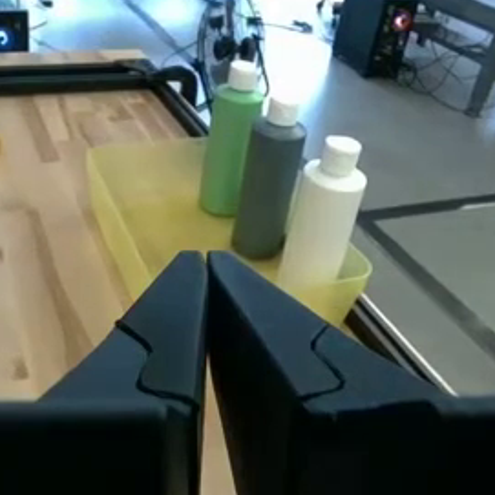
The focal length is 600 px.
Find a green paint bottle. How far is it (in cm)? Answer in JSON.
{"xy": [240, 99], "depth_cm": 58.2}
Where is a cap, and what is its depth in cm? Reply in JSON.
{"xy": [340, 150], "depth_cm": 44.4}
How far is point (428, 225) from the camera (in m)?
2.238
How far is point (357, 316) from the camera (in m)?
0.509
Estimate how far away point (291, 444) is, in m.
0.060
